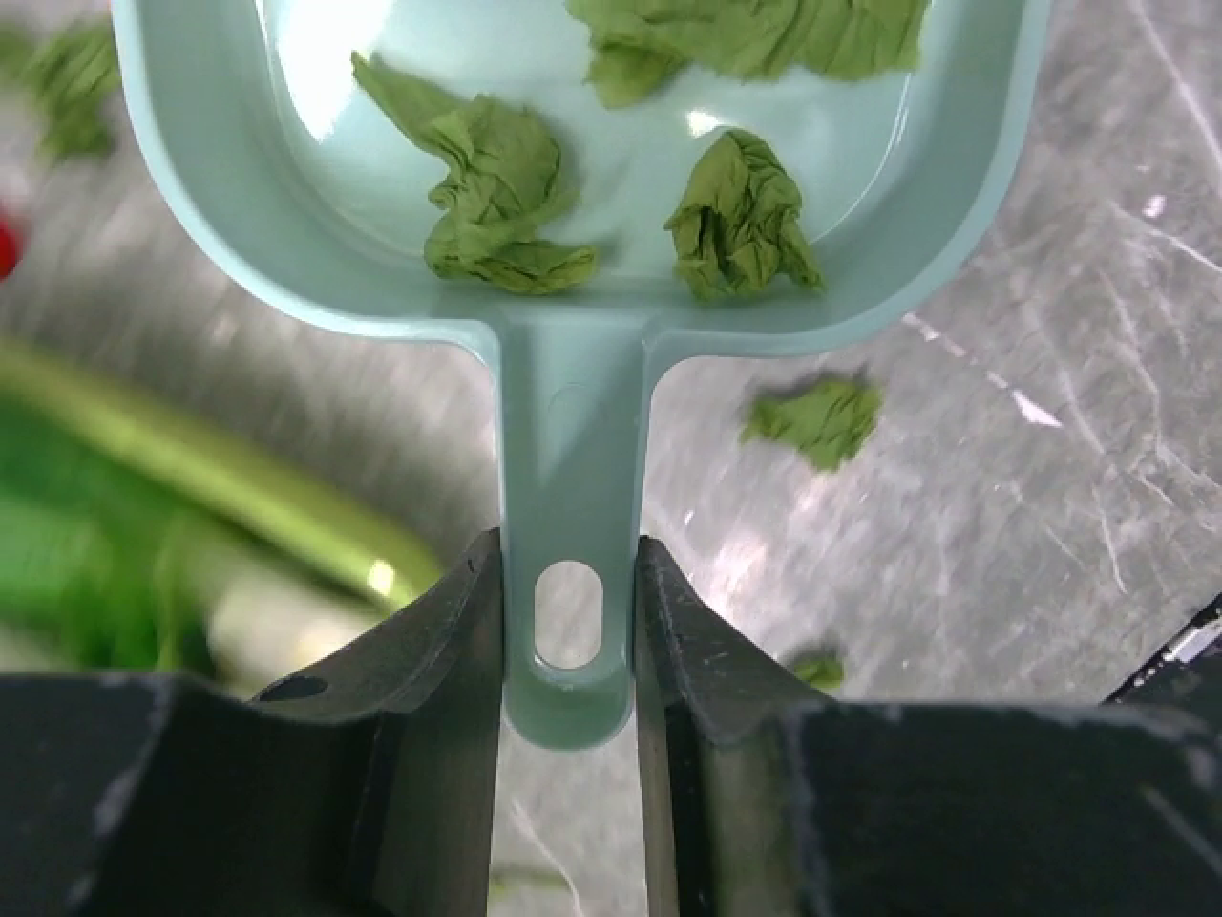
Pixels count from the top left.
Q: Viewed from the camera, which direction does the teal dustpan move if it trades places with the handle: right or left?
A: right
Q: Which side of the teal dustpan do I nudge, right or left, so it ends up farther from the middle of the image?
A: right
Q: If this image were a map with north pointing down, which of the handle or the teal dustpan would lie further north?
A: the handle
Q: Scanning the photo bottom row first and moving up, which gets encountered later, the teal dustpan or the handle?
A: the teal dustpan
